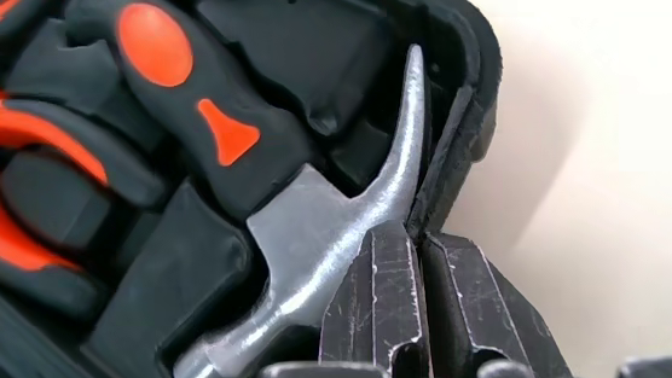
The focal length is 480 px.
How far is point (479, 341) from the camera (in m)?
0.058
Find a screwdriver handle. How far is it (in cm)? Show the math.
Location: (245, 144)
Edges: (149, 110), (222, 46)
Apparent size = √((222 - 149)² + (110 - 46)²) = 97 px
Actual size ≈ 2.2 cm
Depth = focal length × actual size / apparent size = 480 × 2.2 / 97 = 10.9 cm
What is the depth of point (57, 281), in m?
0.107
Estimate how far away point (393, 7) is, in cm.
10.6
